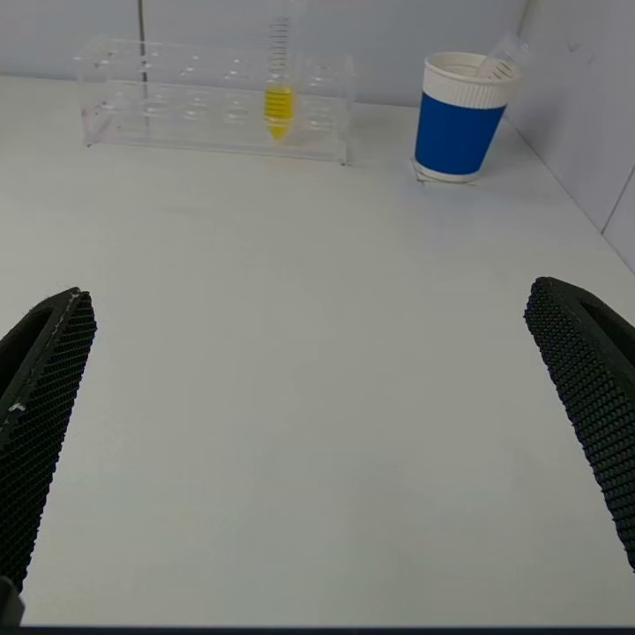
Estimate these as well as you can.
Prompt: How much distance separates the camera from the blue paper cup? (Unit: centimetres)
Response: 45.2 centimetres.

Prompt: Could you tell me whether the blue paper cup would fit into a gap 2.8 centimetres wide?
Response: No.

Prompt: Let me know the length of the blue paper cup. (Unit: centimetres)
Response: 11.1 centimetres.

